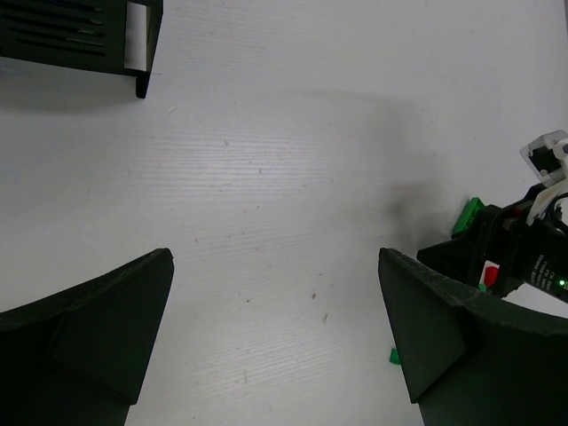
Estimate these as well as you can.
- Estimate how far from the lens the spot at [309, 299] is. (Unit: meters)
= 0.351
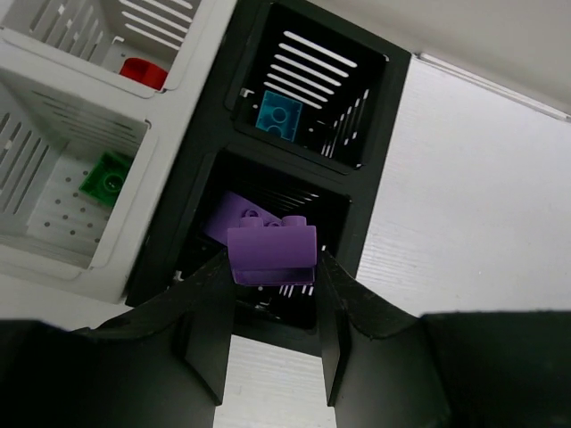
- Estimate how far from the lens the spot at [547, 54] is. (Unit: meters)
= 0.370
